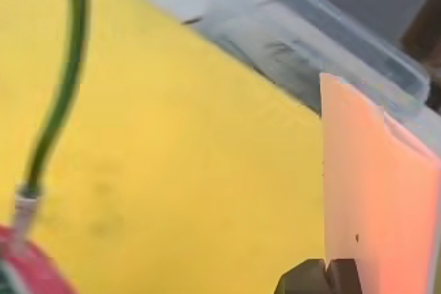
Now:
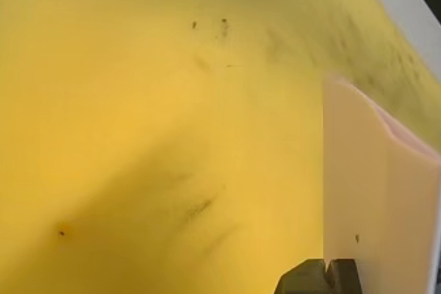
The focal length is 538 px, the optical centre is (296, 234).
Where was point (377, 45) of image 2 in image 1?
hidden
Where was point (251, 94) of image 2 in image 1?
out of view
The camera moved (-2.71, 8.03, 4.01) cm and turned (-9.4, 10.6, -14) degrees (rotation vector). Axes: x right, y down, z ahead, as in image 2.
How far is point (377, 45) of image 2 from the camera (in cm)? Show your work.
Same point in image 1: hidden, so can't triangulate
Depth ~ 36.0 cm
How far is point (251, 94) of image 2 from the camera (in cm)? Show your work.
Same point in image 1: out of view, so can't triangulate
Depth ~ 21.9 cm
